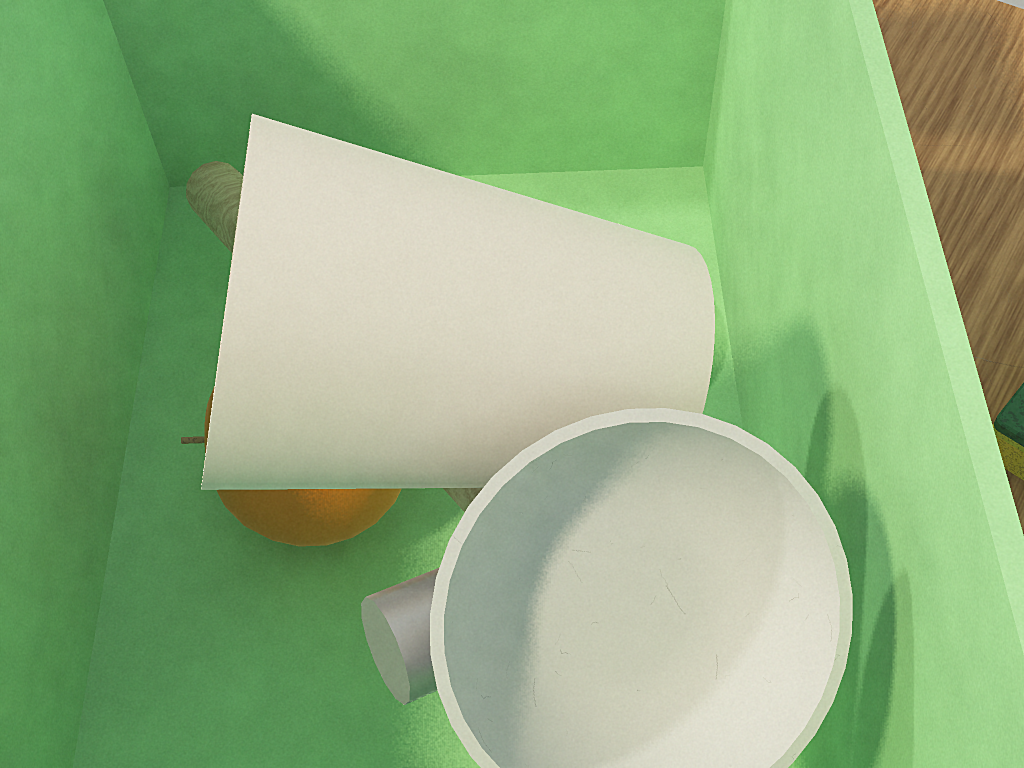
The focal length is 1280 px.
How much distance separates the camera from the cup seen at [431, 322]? 28.0 cm
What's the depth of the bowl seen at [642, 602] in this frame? 30.5 cm
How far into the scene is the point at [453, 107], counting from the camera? 56.1 cm
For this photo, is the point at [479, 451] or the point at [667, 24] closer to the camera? the point at [479, 451]
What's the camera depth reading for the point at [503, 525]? 29.0 cm
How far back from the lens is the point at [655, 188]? 58.8 cm
